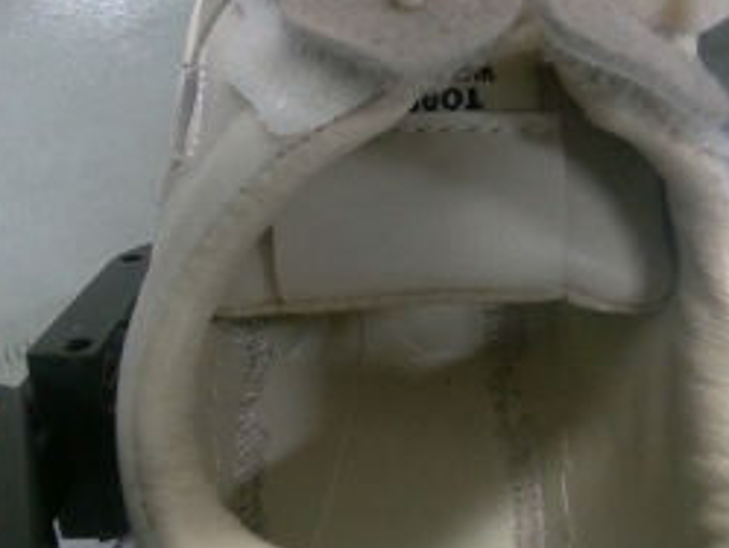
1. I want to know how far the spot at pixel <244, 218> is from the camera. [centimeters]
7.0
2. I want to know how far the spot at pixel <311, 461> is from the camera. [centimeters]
9.9
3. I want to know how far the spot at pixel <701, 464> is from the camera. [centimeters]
7.1
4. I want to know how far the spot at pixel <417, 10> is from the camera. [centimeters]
6.8
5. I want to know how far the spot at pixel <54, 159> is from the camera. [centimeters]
15.1
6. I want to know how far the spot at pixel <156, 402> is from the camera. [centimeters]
6.8
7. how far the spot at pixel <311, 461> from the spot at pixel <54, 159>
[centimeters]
10.2
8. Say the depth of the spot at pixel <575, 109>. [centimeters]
7.7
